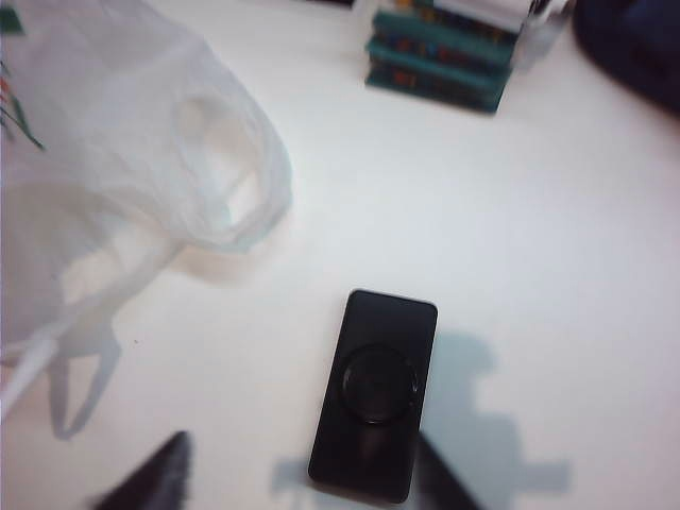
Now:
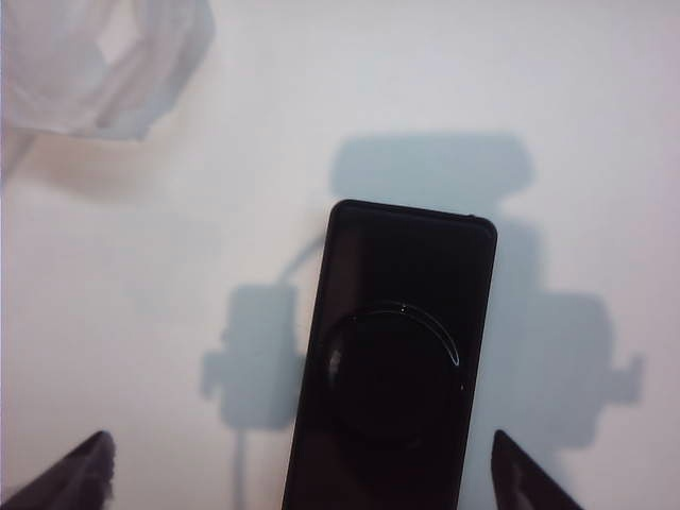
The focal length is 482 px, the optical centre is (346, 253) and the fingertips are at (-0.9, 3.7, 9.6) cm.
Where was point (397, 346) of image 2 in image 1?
[382, 367]
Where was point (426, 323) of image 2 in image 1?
[399, 356]
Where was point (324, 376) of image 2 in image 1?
[341, 382]
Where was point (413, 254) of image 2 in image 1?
[392, 318]
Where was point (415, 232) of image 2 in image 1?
[394, 306]
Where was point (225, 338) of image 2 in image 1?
[285, 370]
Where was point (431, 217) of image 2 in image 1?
[403, 300]
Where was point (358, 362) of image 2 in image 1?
[360, 375]
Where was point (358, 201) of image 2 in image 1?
[364, 290]
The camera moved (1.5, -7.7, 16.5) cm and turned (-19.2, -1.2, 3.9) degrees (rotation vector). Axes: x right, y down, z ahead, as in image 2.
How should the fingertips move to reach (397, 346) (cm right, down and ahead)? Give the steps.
Same point in image 1: (382, 367)
Lens distortion: small
Without the rotation = (382, 367) rotated by (19.2, 1.2, -3.9) degrees = (393, 200)
Parallax in y = 200 - 346 = -146 px
Pixels from centre = 200 - 253 = -53 px
Depth = (focal length * move down - pixels from centre * move ahead) / parallax = (482 * (-7.7) - (-53) * 16.5) / (-146) = (-3711.4 - (-874.5)) / (-146) = -2836.9 / (-146) = 19.4 cm
Right of the camera = (x - centre x) * depth / focal length = (397 - 346) * 19.4 / 482 = 2.1 cm
Down from the camera = (y - centre y) * depth / focal length = (346 - 253) * 19.4 / 482 = 3.7 cm
From the fingertips = (right, down, depth) - fingertips = (2.1, 3.7, 19.4) - (-0.9, 3.7, 9.6) = (3.0, 0.0, 9.8) cm
Would closing now pinch that exact spot? no
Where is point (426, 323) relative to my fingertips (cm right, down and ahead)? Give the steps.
Same point in image 1: (399, 356)
Lens distortion: small
Without the rotation = (399, 356) rotated by (19.2, 1.2, -3.9) degrees = (410, 189)
Parallax in y = 189 - 323 = -134 px
Pixels from centre = 189 - 253 = -64 px
Depth = (focal length * move down - pixels from centre * move ahead) / parallax = (482 * (-7.7) - (-64) * 16.5) / (-134) = (-3711.4 - (-1056)) / (-134) = -2655.4 / (-134) = 19.8 cm
Right of the camera = (x - centre x) * depth / focal length = (426 - 346) * 19.8 / 482 = 3.3 cm
Down from the camera = (y - centre y) * depth / focal length = (323 - 253) * 19.8 / 482 = 2.9 cm
From the fingertips = (right, down, depth) - fingertips = (3.3, 2.9, 19.8) - (-0.9, 3.7, 9.6) = (4.2, -0.8, 10.2) cm
Would closing now pinch that exact spot? no
